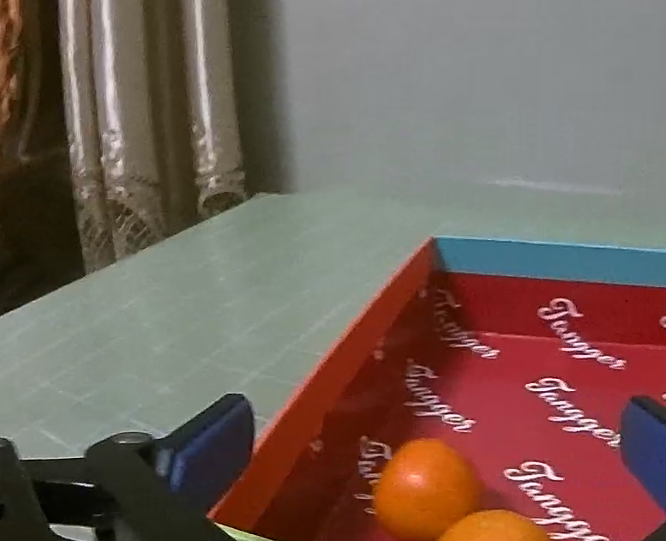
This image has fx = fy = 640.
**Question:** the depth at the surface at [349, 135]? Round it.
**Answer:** roughly 0.72 meters

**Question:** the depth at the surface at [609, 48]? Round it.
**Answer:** roughly 0.53 meters

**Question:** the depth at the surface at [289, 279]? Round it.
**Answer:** roughly 0.47 meters

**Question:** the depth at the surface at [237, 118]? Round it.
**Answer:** roughly 0.80 meters

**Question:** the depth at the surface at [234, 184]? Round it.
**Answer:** roughly 0.76 meters

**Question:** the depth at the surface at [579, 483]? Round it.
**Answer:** roughly 0.23 meters

